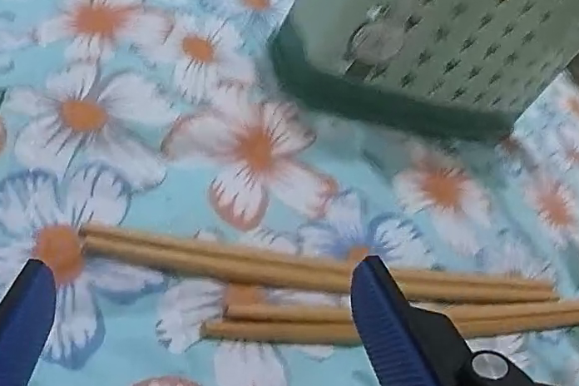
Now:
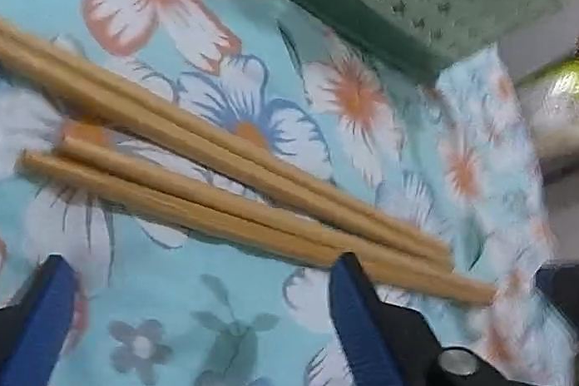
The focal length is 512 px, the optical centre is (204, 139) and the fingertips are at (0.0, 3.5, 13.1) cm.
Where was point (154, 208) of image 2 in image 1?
[305, 335]
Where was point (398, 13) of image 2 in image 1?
[457, 98]
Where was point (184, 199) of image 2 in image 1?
[324, 322]
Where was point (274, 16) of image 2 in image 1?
[357, 146]
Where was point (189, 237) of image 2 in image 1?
[335, 348]
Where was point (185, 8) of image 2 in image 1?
[285, 171]
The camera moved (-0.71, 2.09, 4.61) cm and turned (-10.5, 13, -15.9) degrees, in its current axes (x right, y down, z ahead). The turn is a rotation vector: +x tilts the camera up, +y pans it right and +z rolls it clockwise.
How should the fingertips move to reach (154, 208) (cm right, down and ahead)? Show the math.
Same point in image 1: (305, 335)
Lens distortion: too large to triangulate
Depth by eye ~ 13.1 cm
Right of the camera = (x - centre x) * depth / focal length = (154 - 204) * 13.1 / 512 = -1.3 cm
Down from the camera = (y - centre y) * depth / focal length = (208 - 139) * 13.1 / 512 = 1.8 cm
Offset = (right, down, depth) - fingertips = (-1.3, 1.8, 13.1) - (0.0, 3.5, 13.1) = (-1.3, -1.7, 0.0) cm
Between the fingers? maybe
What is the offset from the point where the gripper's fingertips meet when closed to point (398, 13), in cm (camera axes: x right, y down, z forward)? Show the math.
Same point in image 1: (457, 98)
Lens distortion: too large to triangulate
Depth by eye ~ 23.6 cm
Right of the camera ~ 9.6 cm
Down from the camera ~ -6.2 cm
Offset = (right, down, depth) - fingertips = (9.6, -6.2, 23.6) - (0.0, 3.5, 13.1) = (9.6, -9.7, 10.5) cm
Between the fingers? no
